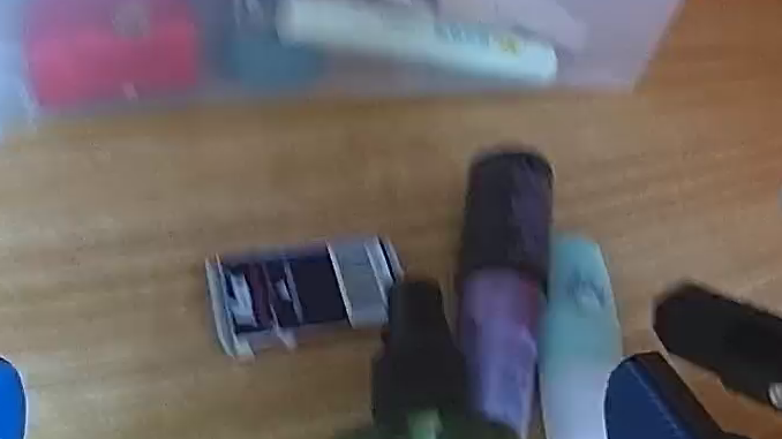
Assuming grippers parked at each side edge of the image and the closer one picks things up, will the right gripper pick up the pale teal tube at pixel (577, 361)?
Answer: yes
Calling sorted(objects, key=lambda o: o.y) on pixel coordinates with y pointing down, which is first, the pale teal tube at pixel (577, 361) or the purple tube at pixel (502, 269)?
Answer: the purple tube
